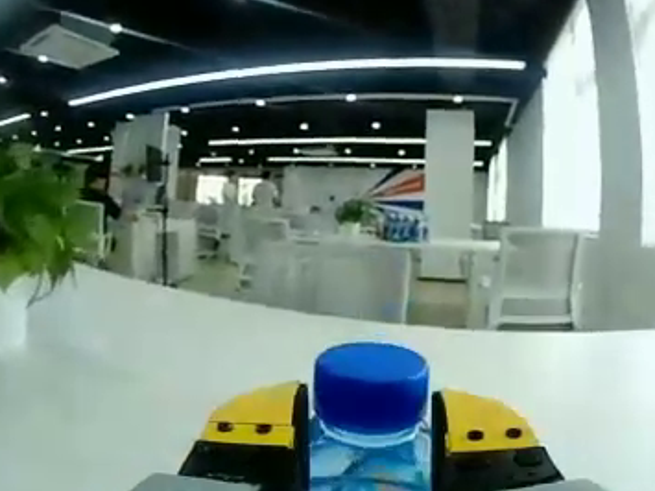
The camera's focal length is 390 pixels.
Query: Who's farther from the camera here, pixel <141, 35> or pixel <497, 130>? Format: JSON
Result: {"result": "pixel <497, 130>"}
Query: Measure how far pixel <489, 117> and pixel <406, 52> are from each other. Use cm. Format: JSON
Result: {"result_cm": 168}
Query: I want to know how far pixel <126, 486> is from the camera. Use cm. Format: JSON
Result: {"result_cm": 28}
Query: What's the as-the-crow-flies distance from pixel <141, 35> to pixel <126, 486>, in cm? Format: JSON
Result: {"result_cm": 428}
